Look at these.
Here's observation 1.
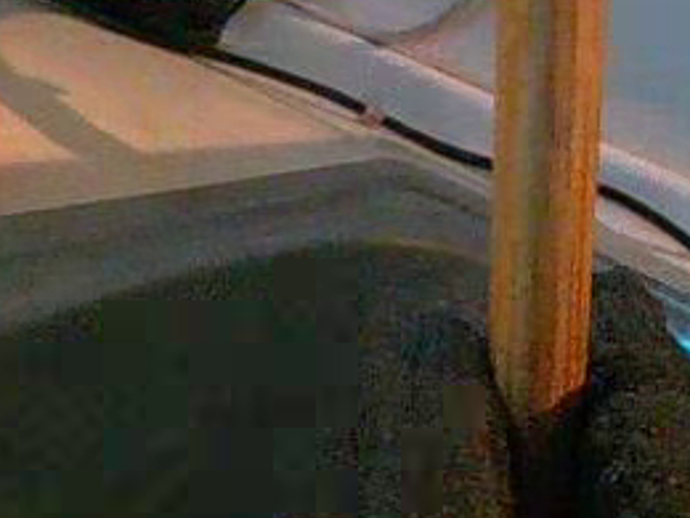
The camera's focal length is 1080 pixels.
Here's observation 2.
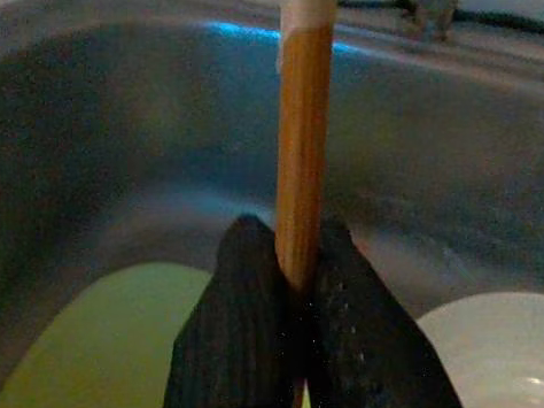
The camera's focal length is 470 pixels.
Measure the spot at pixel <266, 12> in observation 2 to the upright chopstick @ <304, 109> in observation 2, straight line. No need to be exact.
293 mm
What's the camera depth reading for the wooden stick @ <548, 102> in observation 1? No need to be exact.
77 mm
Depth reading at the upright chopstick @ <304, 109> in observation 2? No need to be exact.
73 mm
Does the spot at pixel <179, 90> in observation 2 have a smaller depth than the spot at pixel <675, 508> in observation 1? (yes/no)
No
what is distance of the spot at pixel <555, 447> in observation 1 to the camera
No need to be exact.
80 mm
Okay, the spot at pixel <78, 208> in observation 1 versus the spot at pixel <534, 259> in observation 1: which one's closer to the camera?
The spot at pixel <534, 259> in observation 1
